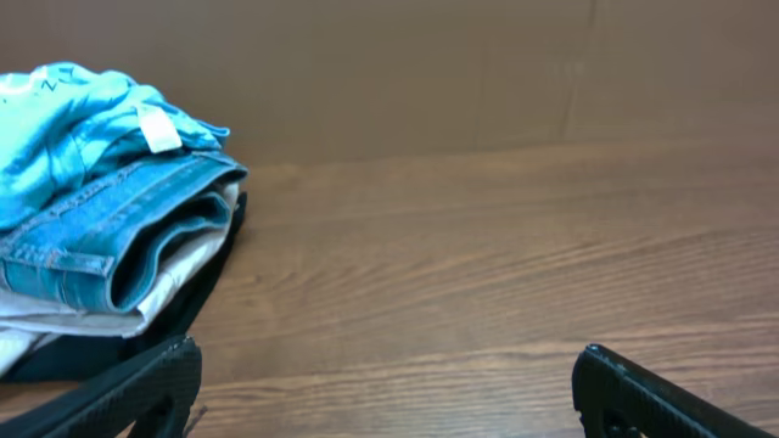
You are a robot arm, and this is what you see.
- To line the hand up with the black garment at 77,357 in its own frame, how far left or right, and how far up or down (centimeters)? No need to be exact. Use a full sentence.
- The sideways and vertical offset from the gripper's axis to the black garment at 77,357 is 24 centimeters left and 15 centimeters down.
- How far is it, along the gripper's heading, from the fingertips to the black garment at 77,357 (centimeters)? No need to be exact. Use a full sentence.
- The fingertips would come level with the black garment at 77,357 after a forward move of 15 centimeters.
